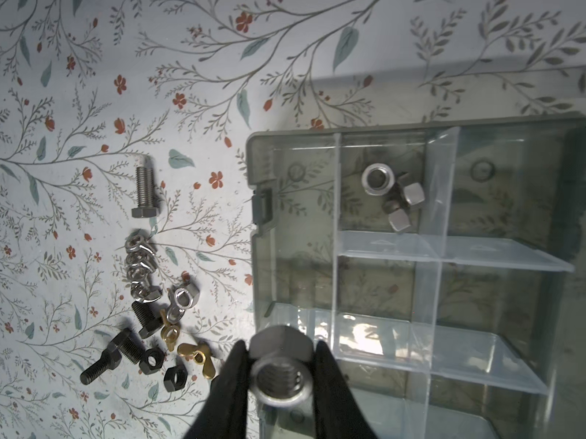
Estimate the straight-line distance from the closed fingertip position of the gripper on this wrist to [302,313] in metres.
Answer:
0.152

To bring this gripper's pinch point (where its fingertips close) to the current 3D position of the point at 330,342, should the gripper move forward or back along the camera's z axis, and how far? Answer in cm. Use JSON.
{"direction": "forward", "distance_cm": 8.5}

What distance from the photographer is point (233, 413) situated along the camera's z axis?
0.205ft

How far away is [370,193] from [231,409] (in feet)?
0.549

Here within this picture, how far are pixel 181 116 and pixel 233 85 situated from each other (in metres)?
0.061

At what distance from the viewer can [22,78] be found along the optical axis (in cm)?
27.9

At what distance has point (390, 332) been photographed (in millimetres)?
206

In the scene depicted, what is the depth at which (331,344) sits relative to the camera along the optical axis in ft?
0.585

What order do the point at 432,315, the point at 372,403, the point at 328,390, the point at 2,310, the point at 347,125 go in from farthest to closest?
1. the point at 2,310
2. the point at 372,403
3. the point at 347,125
4. the point at 432,315
5. the point at 328,390

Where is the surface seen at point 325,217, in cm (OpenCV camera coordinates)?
(2.9, -0.2, 22.4)

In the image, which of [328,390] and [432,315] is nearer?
[328,390]

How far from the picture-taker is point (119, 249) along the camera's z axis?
28.9cm

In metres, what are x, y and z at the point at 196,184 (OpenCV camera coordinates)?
(-0.100, -0.034, 0.249)

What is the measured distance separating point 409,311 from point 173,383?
0.262 m

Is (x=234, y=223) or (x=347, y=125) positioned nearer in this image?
(x=347, y=125)

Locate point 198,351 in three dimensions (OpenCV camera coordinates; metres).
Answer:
(-0.106, 0.137, 0.273)

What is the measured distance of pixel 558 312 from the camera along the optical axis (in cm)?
16.0

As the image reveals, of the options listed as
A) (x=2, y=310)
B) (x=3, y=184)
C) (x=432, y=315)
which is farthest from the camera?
(x=2, y=310)

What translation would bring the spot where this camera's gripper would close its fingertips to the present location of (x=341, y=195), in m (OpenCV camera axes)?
(0.047, -0.068, 0.121)

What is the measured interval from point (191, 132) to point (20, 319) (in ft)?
1.328

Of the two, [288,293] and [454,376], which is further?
[288,293]

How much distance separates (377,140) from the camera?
20.2 cm

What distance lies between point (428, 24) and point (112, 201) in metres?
0.342

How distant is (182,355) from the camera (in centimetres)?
26.8

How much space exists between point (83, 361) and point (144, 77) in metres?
0.371

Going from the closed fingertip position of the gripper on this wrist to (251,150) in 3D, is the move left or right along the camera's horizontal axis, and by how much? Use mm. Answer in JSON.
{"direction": "left", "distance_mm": 26}

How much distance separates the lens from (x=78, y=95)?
26.4 centimetres
